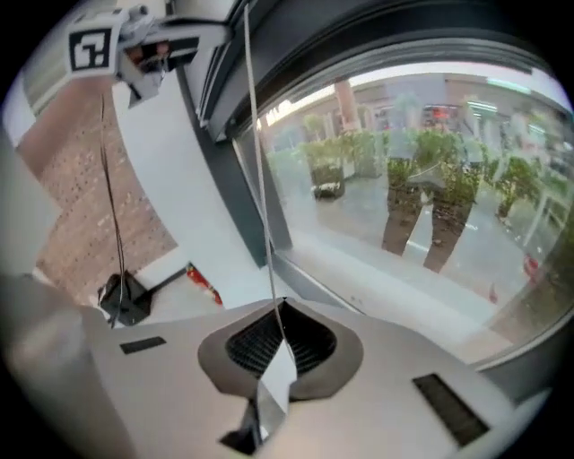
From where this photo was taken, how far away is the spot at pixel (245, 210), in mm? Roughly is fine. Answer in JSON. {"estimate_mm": 549}
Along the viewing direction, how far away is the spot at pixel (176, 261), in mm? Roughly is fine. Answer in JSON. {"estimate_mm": 1330}
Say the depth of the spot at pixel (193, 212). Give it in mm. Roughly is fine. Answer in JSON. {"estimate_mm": 462}
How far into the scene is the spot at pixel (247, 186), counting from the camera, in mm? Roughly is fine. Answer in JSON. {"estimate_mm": 513}
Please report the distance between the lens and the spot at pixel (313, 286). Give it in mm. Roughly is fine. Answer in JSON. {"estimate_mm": 501}
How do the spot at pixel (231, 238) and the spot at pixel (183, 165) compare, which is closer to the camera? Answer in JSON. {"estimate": "spot at pixel (183, 165)"}
